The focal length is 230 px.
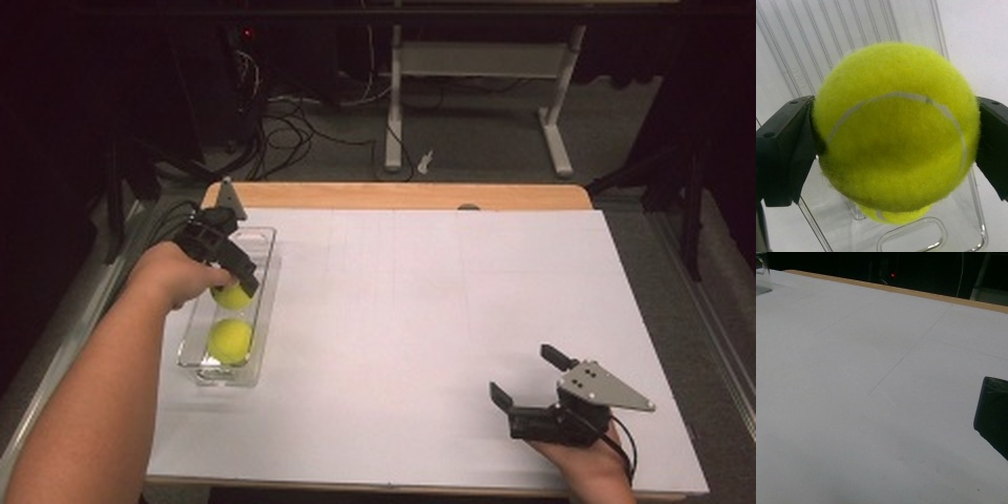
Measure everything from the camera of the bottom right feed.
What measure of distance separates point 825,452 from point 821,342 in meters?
0.158

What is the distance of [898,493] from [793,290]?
1.402 ft

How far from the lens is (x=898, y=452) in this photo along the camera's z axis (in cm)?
16.4

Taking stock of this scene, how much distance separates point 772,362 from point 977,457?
0.209 meters

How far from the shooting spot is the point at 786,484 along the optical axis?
0.135m

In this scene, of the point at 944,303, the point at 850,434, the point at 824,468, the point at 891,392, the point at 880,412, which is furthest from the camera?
the point at 944,303

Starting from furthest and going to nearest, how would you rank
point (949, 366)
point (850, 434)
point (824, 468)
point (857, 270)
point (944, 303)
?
1. point (857, 270)
2. point (944, 303)
3. point (949, 366)
4. point (850, 434)
5. point (824, 468)

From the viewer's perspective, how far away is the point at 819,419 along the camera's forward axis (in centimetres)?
18.0

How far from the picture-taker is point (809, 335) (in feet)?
0.950

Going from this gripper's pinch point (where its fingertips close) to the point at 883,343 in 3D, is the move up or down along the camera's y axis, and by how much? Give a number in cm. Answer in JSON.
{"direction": "up", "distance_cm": 5.1}

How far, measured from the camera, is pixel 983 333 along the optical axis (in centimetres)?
33.2

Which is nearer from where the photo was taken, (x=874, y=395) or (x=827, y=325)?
(x=874, y=395)

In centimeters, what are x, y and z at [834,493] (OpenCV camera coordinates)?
(-2.9, 7.1, 13.5)

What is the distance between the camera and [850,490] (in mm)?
138

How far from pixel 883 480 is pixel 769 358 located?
18.2 centimetres

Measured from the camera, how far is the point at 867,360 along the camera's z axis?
254 mm

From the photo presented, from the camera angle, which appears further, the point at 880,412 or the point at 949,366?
the point at 949,366

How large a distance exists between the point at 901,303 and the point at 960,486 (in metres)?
0.319

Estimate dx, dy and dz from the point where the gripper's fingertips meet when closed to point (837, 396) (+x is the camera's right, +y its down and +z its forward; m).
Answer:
(-0.031, 0.008, 0.092)

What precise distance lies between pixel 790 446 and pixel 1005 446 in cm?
13.1

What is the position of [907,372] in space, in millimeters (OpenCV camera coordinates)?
(25, -6, 244)

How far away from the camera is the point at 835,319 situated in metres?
0.334

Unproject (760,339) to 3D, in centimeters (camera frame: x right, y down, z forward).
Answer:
(-15.6, -5.0, 27.2)

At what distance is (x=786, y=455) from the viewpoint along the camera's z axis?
0.151 m

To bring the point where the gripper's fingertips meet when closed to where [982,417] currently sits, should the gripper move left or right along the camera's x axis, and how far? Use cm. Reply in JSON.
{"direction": "right", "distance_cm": 4.8}

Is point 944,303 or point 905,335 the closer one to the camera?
point 905,335

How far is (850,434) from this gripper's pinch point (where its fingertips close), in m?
0.070
